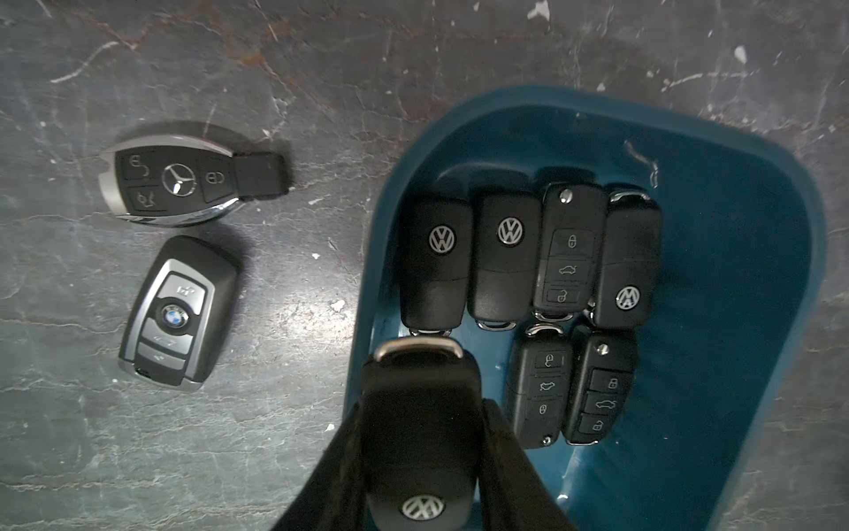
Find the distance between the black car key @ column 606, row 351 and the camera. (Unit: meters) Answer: Approximately 0.156 m
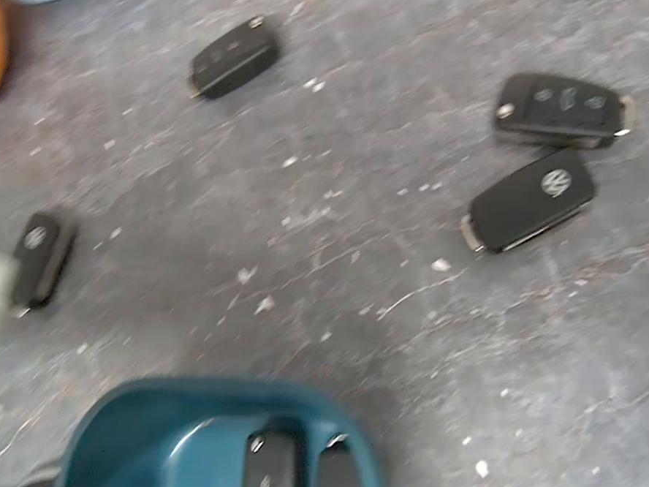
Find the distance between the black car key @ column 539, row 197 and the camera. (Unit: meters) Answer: Approximately 0.260 m
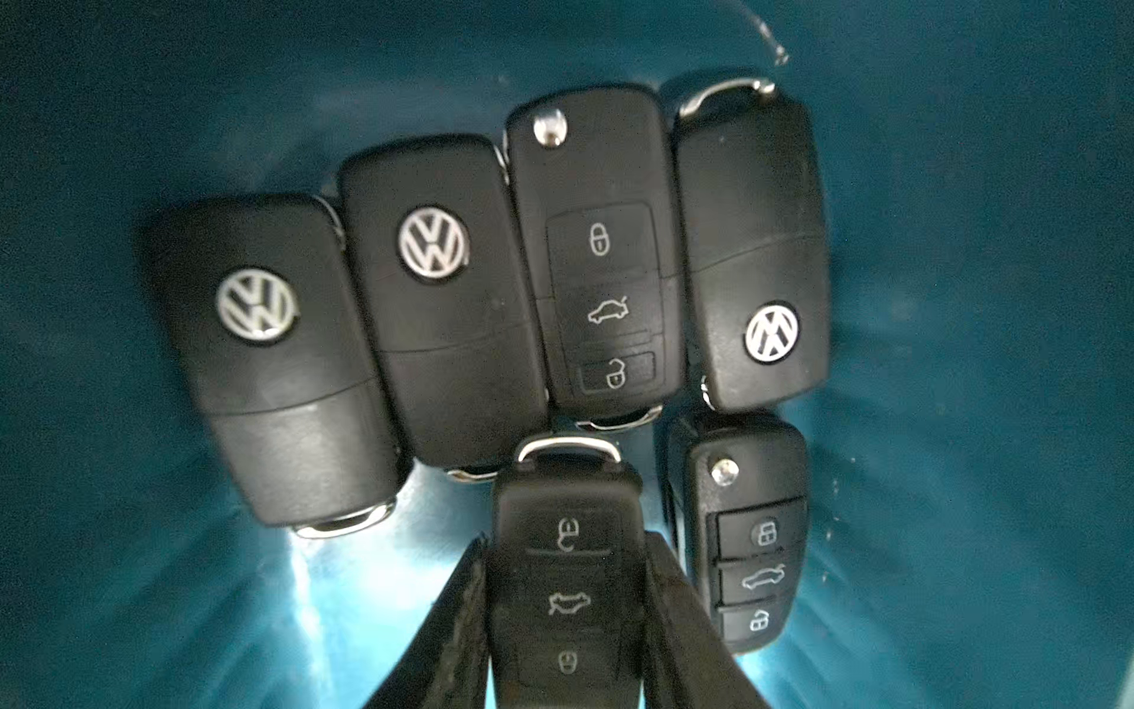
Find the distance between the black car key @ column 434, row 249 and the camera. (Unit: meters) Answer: Approximately 0.073 m
